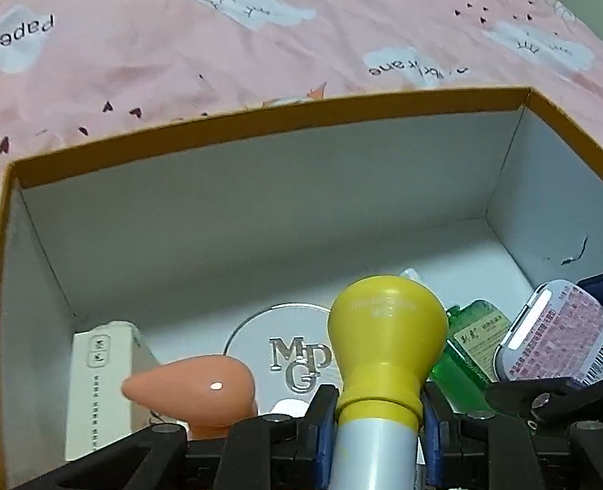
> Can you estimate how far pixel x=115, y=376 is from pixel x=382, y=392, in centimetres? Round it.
Approx. 11 cm.
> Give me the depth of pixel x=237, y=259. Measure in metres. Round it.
Approx. 0.30 m.
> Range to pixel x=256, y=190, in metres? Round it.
Approx. 0.27 m.
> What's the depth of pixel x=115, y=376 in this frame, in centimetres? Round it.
Approx. 18 cm.
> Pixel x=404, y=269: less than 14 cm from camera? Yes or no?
No.
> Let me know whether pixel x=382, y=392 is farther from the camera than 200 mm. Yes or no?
No.
